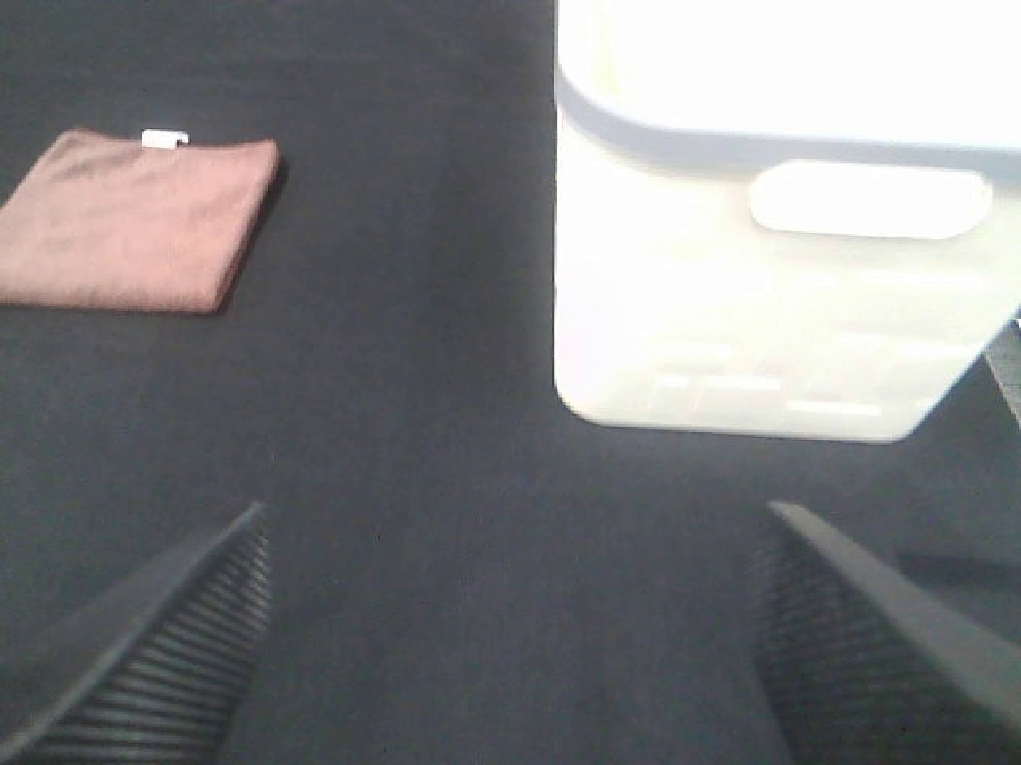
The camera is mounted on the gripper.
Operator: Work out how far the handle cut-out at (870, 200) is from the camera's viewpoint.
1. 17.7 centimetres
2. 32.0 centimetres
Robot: 2
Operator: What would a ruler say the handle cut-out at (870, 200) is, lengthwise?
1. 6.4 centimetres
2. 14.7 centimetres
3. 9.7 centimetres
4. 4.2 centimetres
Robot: 3
